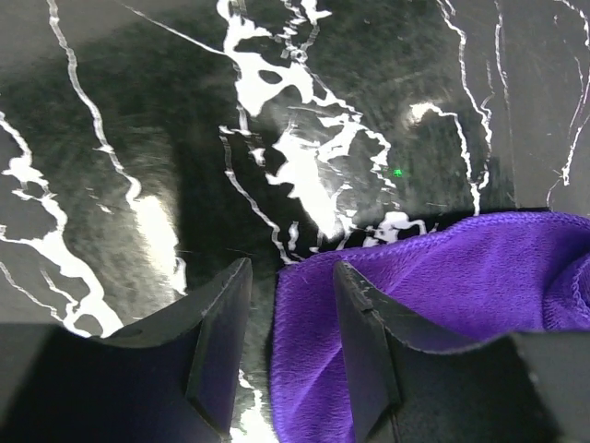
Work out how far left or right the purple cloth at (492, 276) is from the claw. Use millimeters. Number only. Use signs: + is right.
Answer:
+98
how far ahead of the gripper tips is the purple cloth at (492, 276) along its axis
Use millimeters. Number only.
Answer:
12
